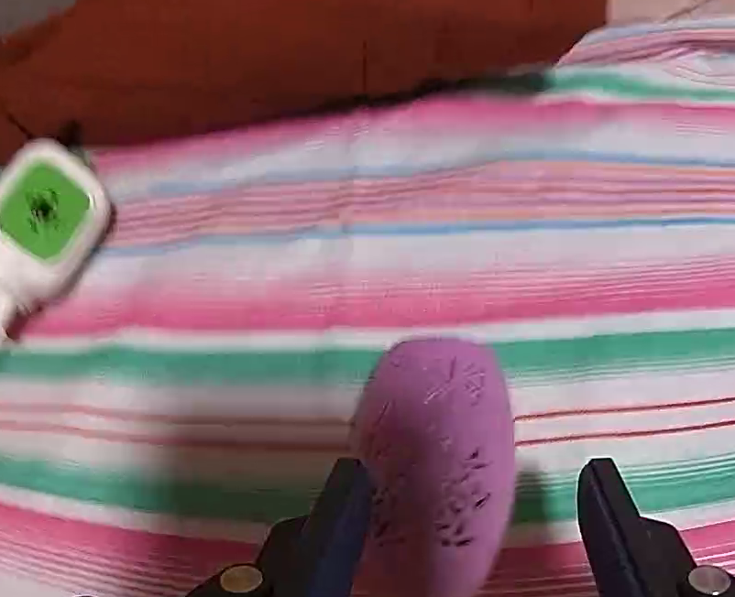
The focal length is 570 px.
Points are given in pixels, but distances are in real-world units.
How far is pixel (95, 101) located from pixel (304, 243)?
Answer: Looks like 5.9 inches.
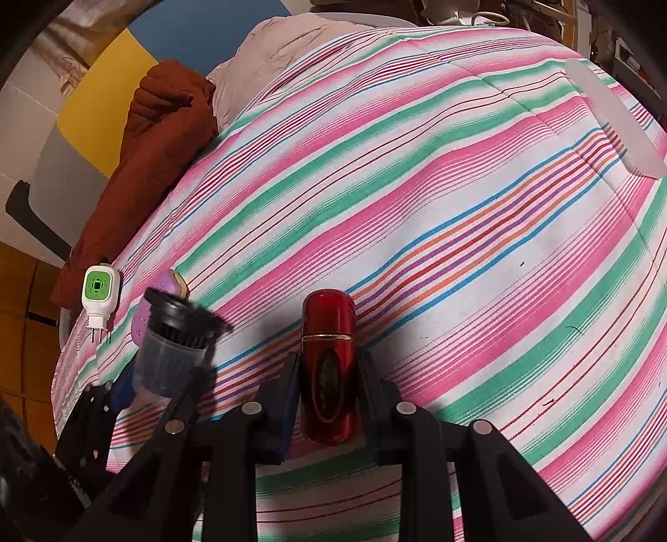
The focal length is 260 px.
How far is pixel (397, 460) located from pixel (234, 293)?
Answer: Looks like 5.7 inches.
